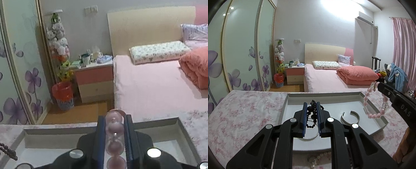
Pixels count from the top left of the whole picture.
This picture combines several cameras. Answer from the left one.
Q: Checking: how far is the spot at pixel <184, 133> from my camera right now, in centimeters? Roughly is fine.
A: Approximately 26cm.
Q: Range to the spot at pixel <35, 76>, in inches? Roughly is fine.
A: Approximately 74in.
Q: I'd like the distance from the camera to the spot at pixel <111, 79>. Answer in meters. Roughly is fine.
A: It's roughly 1.99m from the lens.
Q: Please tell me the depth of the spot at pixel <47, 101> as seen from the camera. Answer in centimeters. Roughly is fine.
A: 212cm from the camera.
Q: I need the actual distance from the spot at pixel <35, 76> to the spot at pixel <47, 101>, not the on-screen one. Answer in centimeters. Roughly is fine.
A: Estimated: 39cm.
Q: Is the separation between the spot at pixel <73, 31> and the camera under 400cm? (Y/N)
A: Y
